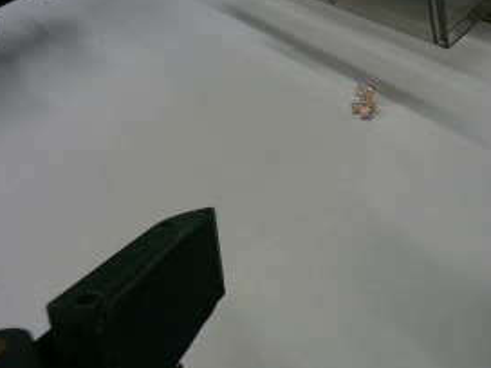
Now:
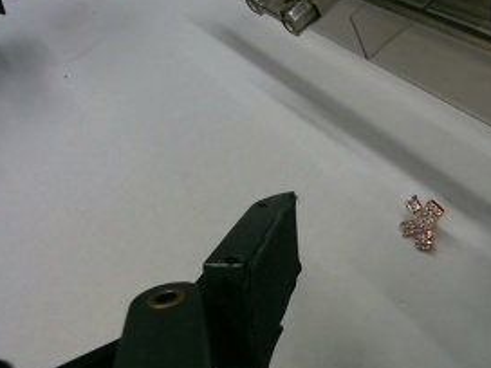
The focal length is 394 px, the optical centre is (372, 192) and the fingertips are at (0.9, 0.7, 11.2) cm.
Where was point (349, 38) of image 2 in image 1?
out of view
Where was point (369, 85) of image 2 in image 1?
[337, 37]
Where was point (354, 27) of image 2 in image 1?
out of view
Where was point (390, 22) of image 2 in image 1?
out of view
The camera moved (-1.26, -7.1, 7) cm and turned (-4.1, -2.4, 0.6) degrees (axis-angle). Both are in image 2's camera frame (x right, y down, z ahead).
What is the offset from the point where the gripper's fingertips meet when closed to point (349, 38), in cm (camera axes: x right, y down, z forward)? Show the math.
In image 1: out of view, so can't triangulate
Depth by eye ≈ 13.1 cm
Right of the camera = (x - centre x) · depth / focal length = (349 - 372) · 13.1 / 394 = -0.8 cm
Down from the camera = (y - centre y) · depth / focal length = (38 - 192) · 13.1 / 394 = -5.1 cm
From the fingertips = (right, down, depth) - fingertips = (-0.8, -5.1, 13.1) - (0.9, 0.7, 11.2) = (-1.7, -5.8, 1.9) cm
Between the fingers? no
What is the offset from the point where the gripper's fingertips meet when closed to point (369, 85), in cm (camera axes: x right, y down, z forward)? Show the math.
In image 1: (337, 37)
Lens distortion: small
Without the rotation = (337, 37) rotated by (4.1, 2.4, -0.6) degrees = (351, 4)
Disparity in y = 4 - 85 = -81 px
Pixels from centre = 4 - 192 = -188 px
Depth = (focal length · move down - pixels from centre · move ahead) / disparity = (394 · (-7.1) - (-188) · 7) / (-81) = (-2797.4 - (-1316)) / (-81) = -1481.4 / (-81) = 18.3 cm
Right of the camera = (x - centre x) · depth / focal length = (369 - 372) · 18.3 / 394 = -0.1 cm
Down from the camera = (y - centre y) · depth / focal length = (85 - 192) · 18.3 / 394 = -5.0 cm
From the fingertips = (right, down, depth) - fingertips = (-0.1, -5.0, 18.3) - (0.9, 0.7, 11.2) = (-1.0, -5.7, 7.1) cm
Between the fingers? no
